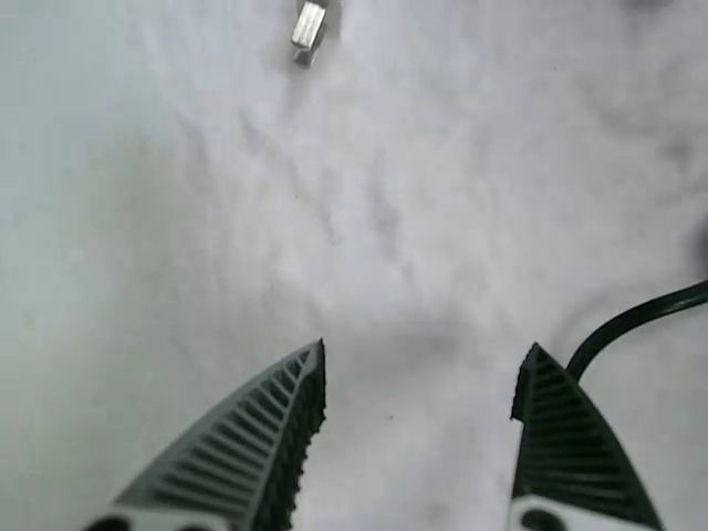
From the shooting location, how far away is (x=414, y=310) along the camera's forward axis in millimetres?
137

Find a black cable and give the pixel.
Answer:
[641, 322]

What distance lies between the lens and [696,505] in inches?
4.85

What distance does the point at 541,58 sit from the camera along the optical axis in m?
0.127

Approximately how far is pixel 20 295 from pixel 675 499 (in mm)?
201

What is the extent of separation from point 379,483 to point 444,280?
59mm

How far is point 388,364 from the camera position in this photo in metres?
0.139

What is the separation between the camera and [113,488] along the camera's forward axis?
0.530 ft

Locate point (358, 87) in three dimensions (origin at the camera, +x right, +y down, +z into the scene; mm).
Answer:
(4, -48, 139)

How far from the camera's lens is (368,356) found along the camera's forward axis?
0.460 feet

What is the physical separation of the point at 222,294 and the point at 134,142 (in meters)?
0.055

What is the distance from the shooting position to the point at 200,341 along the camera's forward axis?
15.3 cm

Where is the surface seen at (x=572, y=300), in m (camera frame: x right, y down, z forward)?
(0.058, 0.010, 0.127)

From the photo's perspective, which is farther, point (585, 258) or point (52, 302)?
point (52, 302)

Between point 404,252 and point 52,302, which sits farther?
point 52,302

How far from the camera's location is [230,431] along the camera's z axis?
3.60 inches

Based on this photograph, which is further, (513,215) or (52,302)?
(52,302)

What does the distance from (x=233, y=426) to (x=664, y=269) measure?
0.106 metres
